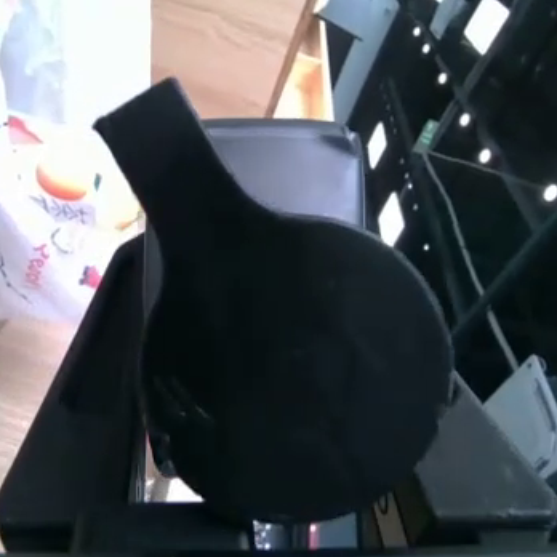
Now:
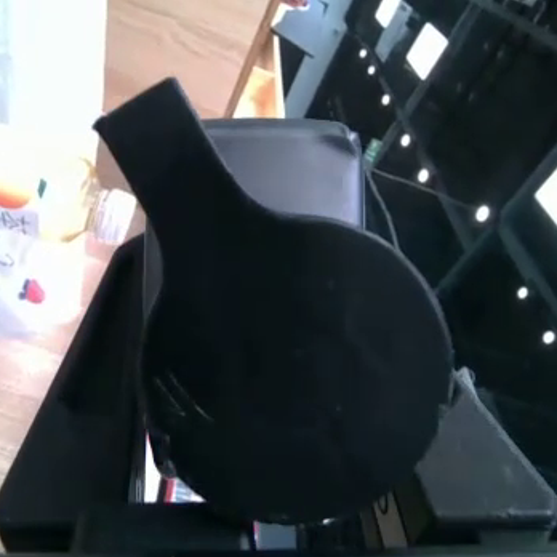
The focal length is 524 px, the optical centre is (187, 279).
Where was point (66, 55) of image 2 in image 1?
[115, 58]
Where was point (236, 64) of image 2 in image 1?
[278, 54]
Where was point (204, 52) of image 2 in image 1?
[247, 43]
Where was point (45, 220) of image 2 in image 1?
[101, 210]
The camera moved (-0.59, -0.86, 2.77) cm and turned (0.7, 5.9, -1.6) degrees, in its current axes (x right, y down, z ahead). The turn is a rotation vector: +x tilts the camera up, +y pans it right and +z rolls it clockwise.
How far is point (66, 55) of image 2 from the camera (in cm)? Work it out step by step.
In image 1: (115, 58)
Lens distortion: small
Corrected for the turn = (115, 58) rotated by (-0.7, -5.9, 1.6) degrees = (66, 59)
Disparity in y = 59 - 55 = 4 px, too small to triangulate
Estimated depth ≈ 38.8 cm
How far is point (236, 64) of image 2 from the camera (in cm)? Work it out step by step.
In image 1: (278, 54)
Lens distortion: small
Corrected for the turn = (278, 54) rotated by (-0.7, -5.9, 1.6) degrees = (229, 66)
Disparity in x = 229 - 236 = -7 px, too small to triangulate
Estimated depth ≈ 79.6 cm
